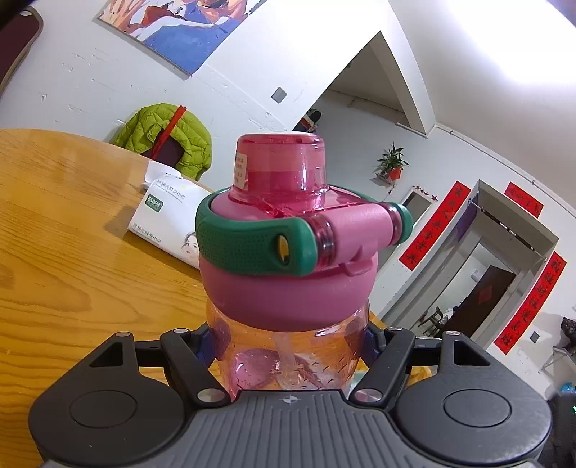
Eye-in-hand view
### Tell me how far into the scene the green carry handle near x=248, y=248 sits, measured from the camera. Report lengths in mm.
Approximately 74 millimeters.

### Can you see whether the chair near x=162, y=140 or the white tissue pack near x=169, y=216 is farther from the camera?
The chair.

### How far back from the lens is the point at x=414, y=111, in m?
Approximately 2.455 meters.

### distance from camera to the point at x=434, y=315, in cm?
Approximately 406.2 centimeters.

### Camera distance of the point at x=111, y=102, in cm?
Approximately 97.9 centimeters.

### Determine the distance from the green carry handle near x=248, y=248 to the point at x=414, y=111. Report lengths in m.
Approximately 3.169 meters.

